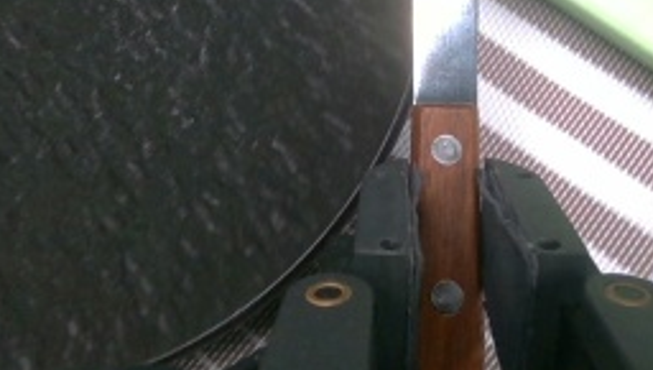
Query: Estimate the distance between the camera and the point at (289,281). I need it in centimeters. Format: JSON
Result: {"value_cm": 13}
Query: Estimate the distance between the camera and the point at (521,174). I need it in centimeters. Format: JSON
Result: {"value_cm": 9}
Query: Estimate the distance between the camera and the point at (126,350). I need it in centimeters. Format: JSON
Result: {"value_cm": 14}
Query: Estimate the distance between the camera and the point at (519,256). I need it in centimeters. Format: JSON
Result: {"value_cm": 7}
